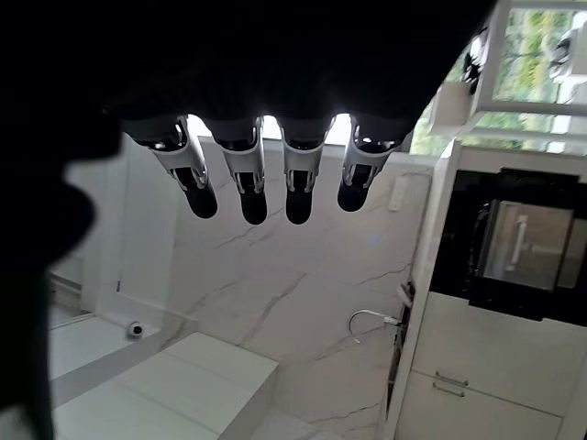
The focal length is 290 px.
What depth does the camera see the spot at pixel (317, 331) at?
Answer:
Around 1.229 m.
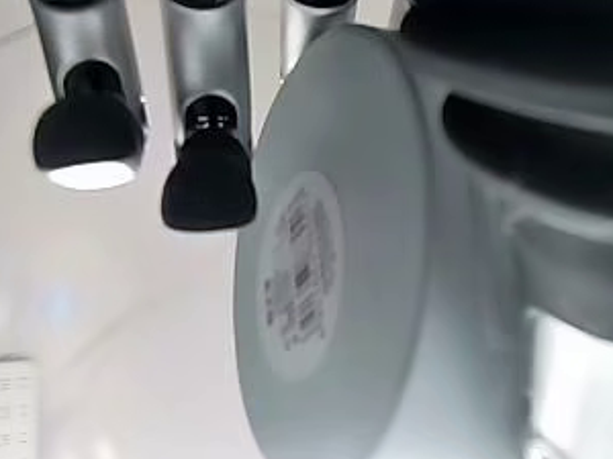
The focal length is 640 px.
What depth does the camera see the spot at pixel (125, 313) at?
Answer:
Around 0.940 m.
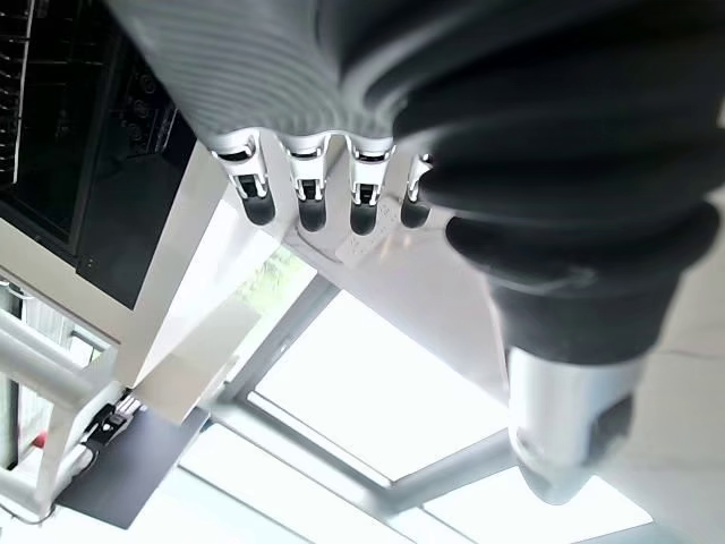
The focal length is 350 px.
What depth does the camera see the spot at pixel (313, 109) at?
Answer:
Around 0.076 m.
